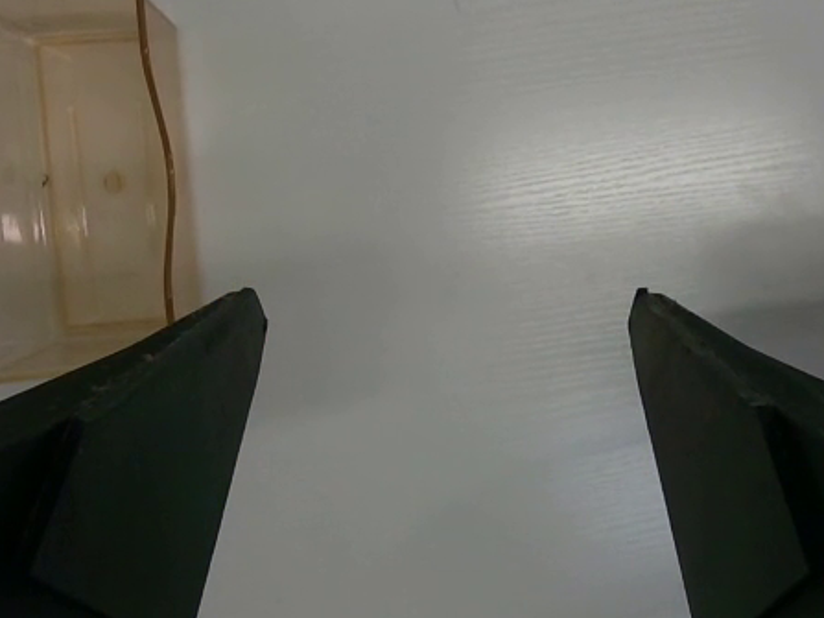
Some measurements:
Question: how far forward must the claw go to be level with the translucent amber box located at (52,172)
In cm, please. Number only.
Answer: 15.4

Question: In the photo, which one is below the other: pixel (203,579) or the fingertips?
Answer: pixel (203,579)

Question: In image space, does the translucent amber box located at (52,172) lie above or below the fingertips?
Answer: above

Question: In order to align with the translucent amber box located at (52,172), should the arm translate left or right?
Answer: left

